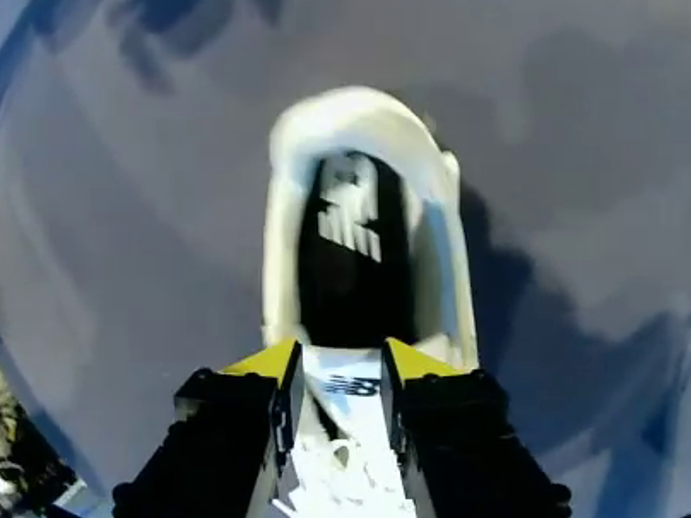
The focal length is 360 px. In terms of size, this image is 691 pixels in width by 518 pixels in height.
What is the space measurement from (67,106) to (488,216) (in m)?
0.355

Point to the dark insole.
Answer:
(348,228)

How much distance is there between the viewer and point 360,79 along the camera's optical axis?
198 millimetres

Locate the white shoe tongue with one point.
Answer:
[348, 395]

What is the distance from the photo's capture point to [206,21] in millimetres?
204

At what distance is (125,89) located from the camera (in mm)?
221

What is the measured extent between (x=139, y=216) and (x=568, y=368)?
0.325m

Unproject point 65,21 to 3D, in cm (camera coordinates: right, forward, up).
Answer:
(-28.9, 22.0, 22.7)

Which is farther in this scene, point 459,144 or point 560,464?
point 560,464

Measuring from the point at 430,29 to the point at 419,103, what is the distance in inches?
2.01

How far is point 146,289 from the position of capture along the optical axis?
0.792 feet

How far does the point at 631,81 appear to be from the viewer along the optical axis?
0.559ft

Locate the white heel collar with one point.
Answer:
(363, 115)

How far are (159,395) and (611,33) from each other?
447mm

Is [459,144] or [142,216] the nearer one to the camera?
[459,144]

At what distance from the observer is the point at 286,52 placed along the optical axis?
0.201 meters

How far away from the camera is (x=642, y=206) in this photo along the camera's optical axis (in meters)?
0.185

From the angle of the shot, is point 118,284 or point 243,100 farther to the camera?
point 118,284

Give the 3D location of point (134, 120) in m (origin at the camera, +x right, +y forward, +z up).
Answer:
(-0.161, 0.223, 0.099)

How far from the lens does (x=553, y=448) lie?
0.219 meters
